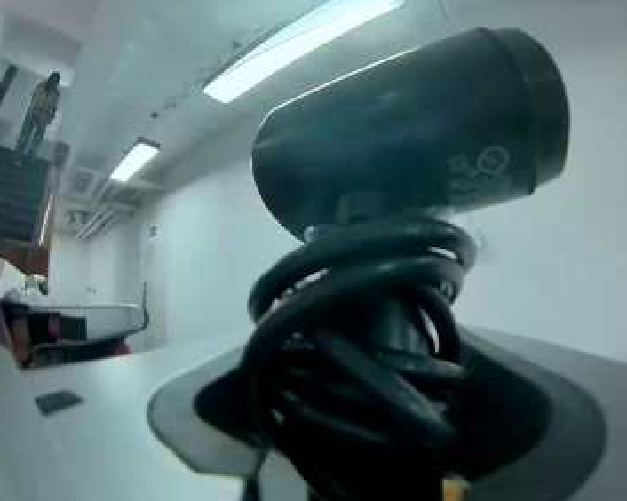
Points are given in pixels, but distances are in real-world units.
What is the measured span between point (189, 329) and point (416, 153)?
2678 millimetres

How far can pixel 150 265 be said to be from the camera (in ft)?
10.258

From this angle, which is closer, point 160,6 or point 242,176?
point 160,6

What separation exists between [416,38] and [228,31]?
3.781 feet

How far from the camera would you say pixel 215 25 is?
1.224 meters

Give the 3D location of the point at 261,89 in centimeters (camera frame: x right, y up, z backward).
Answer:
(-44.1, 121.1, -184.2)

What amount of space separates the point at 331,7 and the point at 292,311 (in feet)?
3.954

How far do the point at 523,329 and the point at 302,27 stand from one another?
1.555 meters

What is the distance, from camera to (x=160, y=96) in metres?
1.856

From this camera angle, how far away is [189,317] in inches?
94.30

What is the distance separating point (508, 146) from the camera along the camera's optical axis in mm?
71

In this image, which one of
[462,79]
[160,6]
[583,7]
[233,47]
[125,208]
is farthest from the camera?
[125,208]

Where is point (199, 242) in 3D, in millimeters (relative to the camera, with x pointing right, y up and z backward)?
(-1008, 48, -2378)

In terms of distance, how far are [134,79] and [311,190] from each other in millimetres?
2378

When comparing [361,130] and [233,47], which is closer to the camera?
[361,130]

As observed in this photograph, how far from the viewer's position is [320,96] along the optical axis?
0.098 meters

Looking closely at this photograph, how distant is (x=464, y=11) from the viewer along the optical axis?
3.213 ft

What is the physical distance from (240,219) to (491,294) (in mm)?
1704

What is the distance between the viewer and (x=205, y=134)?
246.1 centimetres

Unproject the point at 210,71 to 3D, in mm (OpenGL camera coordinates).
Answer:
(-786, 1215, -1621)

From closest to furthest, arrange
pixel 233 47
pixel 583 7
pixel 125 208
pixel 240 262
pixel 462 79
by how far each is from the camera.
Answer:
pixel 462 79 < pixel 583 7 < pixel 233 47 < pixel 240 262 < pixel 125 208

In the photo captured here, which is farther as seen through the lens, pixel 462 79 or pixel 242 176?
pixel 242 176

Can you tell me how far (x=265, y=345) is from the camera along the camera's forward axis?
7.8cm
